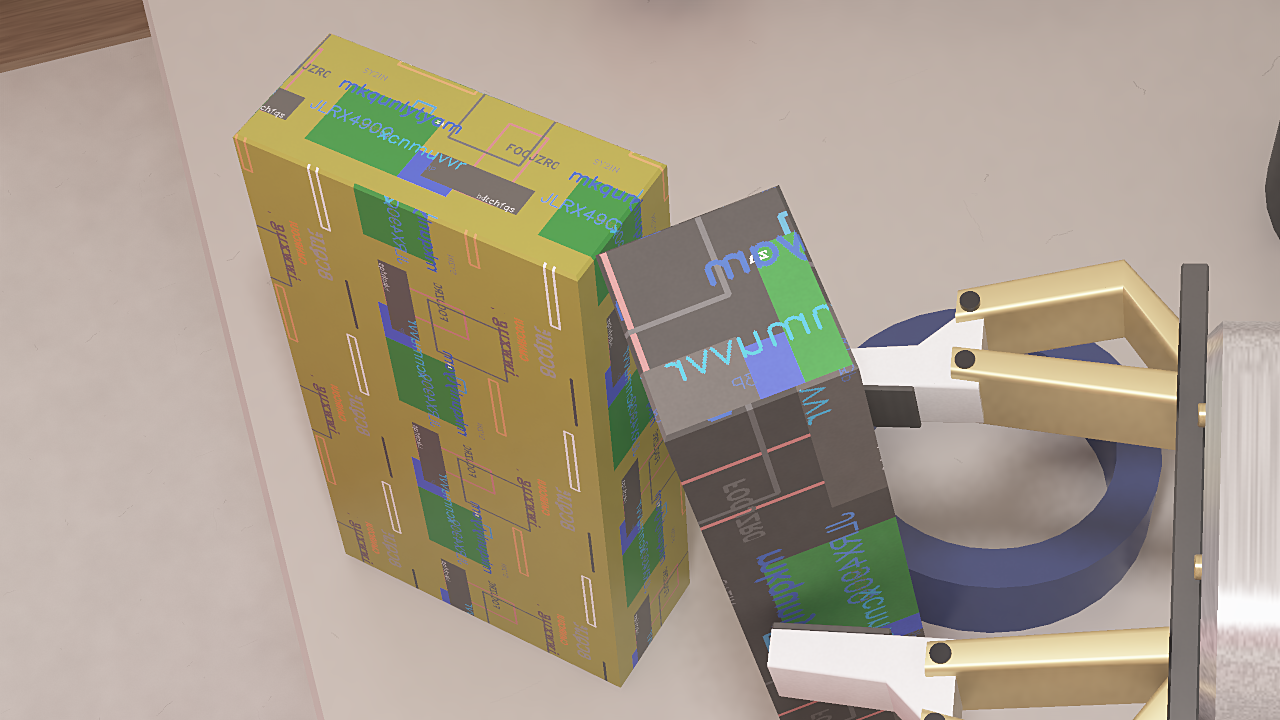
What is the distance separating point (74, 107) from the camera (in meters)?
2.001

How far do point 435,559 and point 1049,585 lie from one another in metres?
0.174

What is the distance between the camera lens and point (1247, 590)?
428 millimetres

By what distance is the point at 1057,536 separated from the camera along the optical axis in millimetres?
635

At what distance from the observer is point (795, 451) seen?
1.370ft

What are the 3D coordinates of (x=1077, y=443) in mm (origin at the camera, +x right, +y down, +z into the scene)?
(134, 26, 685)

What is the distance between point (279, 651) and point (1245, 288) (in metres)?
1.054

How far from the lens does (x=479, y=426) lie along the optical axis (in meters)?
0.570

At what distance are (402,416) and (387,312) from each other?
0.146 feet

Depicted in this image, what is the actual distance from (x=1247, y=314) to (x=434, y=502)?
0.898 feet

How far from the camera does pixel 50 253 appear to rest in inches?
74.55

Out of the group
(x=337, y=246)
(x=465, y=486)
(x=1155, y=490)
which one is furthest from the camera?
(x=1155, y=490)

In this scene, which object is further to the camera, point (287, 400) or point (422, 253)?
point (287, 400)

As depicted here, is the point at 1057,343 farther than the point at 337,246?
No

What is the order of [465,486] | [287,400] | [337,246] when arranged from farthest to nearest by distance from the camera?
[287,400] → [465,486] → [337,246]

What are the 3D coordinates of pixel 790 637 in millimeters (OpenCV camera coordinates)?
(31, 57, 463)

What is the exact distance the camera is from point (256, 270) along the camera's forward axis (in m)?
0.744

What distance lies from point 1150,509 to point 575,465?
186 mm

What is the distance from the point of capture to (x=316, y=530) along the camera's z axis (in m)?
0.678

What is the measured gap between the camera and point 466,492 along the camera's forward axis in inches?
23.64

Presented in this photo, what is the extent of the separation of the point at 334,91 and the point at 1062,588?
0.821ft

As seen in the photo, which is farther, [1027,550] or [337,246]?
[1027,550]

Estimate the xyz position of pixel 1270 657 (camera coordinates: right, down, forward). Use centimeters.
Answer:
(12.0, 5.6, 42.5)
